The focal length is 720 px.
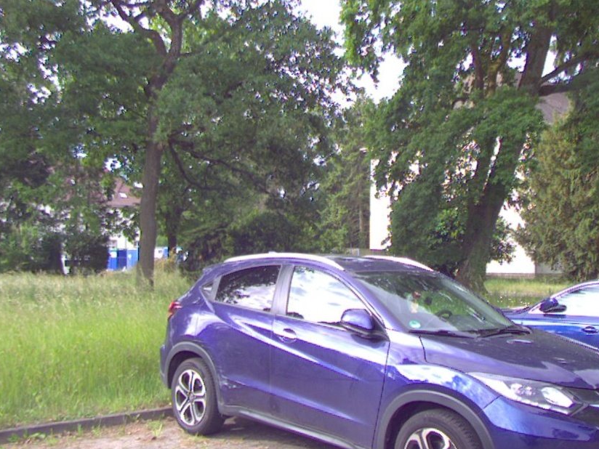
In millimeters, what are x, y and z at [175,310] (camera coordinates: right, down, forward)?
(-1156, 771, 6641)

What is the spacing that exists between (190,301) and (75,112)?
17.6 meters

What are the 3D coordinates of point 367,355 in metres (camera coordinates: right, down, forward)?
(0.46, 0.85, 4.86)

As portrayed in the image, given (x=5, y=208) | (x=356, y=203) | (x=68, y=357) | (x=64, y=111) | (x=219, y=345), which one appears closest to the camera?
(x=219, y=345)

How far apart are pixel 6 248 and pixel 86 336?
37.5 meters

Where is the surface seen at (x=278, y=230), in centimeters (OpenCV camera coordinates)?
(-94, 28, 3066)

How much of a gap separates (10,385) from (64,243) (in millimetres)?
39436

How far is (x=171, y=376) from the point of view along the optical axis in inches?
259

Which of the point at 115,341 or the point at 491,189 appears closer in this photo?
the point at 115,341

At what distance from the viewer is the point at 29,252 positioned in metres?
44.4

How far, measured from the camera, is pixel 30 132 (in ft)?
72.2

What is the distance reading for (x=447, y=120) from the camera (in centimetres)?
2523

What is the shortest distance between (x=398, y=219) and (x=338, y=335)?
22.8 metres

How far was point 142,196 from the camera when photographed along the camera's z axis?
77.5ft

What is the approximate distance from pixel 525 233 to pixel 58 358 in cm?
4159

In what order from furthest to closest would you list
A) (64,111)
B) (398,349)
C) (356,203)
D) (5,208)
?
(356,203) → (5,208) → (64,111) → (398,349)

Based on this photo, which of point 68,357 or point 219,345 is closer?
point 219,345

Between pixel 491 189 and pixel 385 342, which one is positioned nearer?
pixel 385 342

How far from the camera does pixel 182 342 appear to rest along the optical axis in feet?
21.1

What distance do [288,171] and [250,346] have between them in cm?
2324

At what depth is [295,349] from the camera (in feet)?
17.5

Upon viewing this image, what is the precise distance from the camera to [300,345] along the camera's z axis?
5290 millimetres

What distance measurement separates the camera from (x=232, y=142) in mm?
29055
